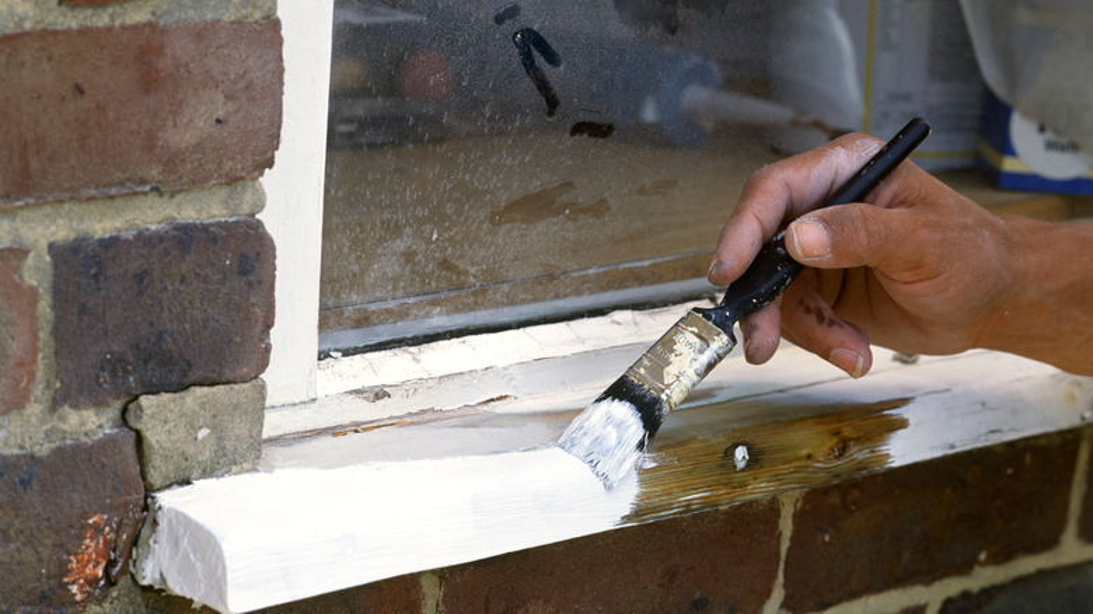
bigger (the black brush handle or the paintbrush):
the paintbrush
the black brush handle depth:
79.2 centimeters
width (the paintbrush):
2.4 centimeters
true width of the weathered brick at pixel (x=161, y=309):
9.0 centimeters
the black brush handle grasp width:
1.8 centimeters
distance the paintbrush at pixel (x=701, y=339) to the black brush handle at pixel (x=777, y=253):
5.7 centimeters
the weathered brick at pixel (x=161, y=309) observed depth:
70.1 centimeters
